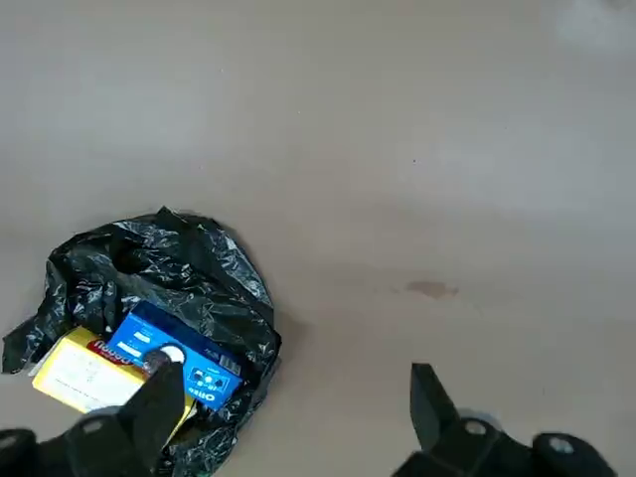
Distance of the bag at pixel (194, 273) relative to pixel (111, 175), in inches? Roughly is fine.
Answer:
about 7 in
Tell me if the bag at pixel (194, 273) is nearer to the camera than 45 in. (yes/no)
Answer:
yes
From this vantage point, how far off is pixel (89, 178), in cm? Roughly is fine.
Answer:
about 51 cm
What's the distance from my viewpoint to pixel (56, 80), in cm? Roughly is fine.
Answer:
about 48 cm
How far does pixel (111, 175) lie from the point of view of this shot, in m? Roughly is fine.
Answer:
about 0.51 m
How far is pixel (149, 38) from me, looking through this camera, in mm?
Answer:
about 481 mm
